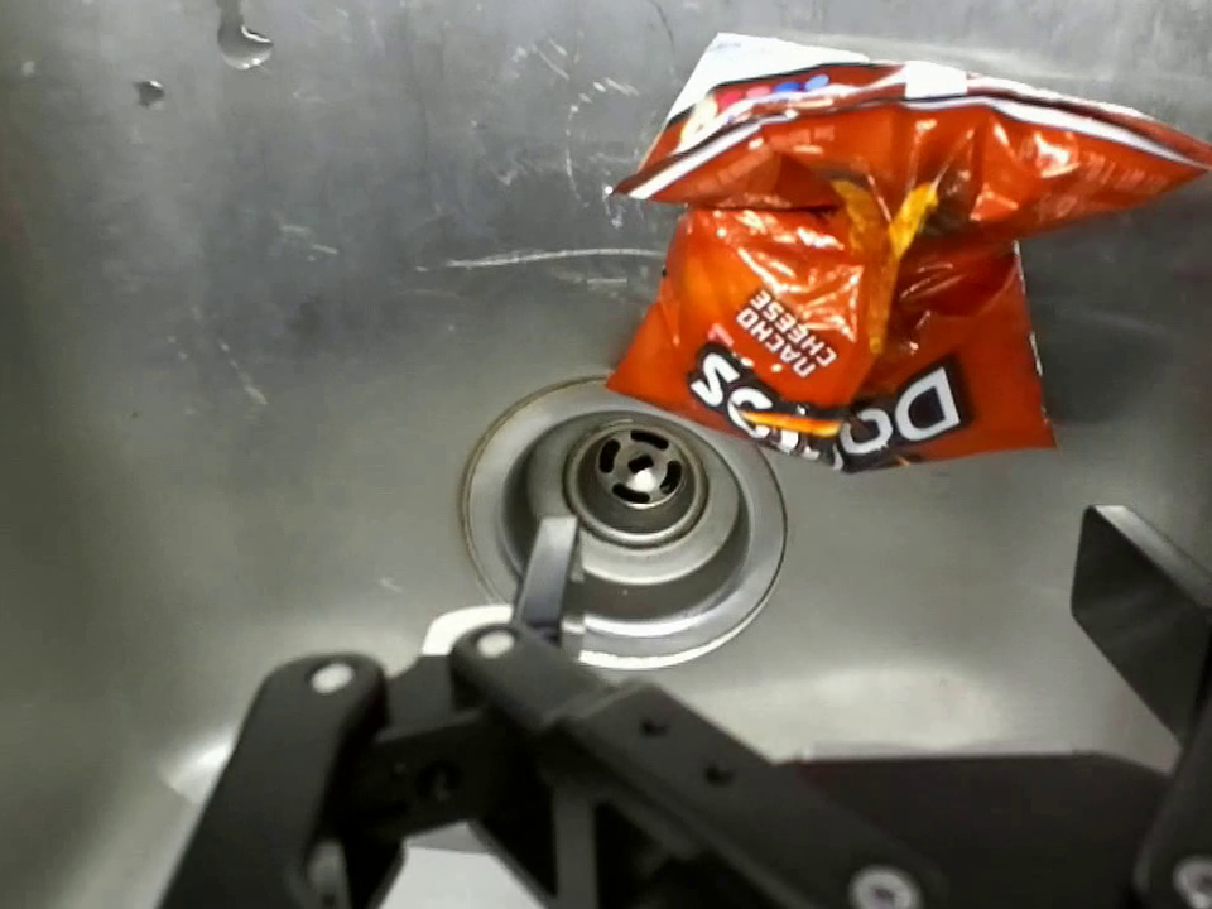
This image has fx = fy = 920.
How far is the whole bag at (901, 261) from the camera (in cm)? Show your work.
Real size ≈ 10.4 cm
Opposite edges: (853, 472), (947, 66)
Apparent size = √((947 - 853)² + (472 - 66)²) = 417 px
Depth = focal length · real size / apparent size = 920 · 10.4 / 417 = 22.9 cm
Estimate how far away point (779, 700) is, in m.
0.347
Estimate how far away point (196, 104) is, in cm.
26.7
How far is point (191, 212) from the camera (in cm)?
28.1
